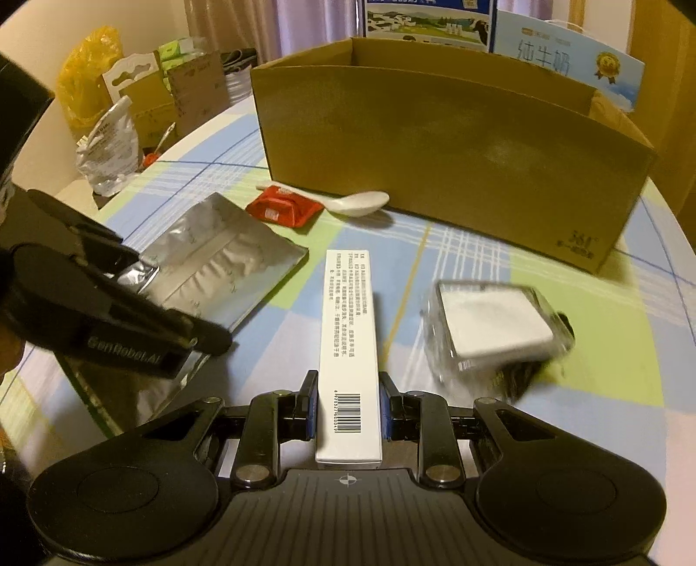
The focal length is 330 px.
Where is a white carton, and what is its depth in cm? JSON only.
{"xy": [349, 343], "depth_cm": 13.1}
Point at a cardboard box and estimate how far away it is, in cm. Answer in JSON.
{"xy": [443, 152], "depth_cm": 22.1}
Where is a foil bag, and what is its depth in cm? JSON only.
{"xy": [108, 147], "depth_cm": 82.3}
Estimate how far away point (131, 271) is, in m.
0.166
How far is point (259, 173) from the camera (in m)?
0.348
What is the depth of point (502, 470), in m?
0.054
